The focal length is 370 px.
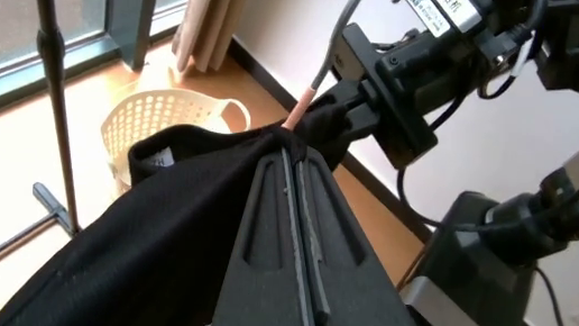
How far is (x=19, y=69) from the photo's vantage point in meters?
1.195

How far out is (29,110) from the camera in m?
1.201

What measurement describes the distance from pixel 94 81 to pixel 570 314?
6.698 ft

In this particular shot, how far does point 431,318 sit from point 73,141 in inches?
48.92

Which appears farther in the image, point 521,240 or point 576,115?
point 576,115

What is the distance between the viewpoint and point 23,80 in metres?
1.184

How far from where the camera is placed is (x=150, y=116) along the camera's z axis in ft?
3.918

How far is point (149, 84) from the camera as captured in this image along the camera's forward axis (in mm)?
1494

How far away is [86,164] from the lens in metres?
1.205

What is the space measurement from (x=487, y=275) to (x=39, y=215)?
1.172 meters

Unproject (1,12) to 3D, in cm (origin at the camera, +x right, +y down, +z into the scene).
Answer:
(-86.6, -45.2, 103.7)

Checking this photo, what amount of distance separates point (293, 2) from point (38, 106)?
1031mm

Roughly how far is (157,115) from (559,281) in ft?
5.162

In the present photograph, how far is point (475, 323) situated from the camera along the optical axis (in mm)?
461

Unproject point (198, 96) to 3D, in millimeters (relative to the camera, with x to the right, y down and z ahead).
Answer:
(-297, -215, 1165)

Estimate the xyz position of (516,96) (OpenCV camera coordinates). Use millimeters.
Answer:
(717, -211, 1207)

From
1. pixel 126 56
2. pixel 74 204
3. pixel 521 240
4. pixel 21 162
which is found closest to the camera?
pixel 521 240

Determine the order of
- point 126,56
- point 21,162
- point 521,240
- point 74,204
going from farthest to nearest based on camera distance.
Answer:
point 126,56 > point 21,162 > point 74,204 > point 521,240

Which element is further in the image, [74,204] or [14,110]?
[14,110]

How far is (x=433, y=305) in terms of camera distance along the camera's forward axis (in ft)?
1.480

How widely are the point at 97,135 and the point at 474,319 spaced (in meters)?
1.266

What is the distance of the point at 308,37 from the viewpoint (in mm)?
1528

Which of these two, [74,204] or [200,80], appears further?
[200,80]
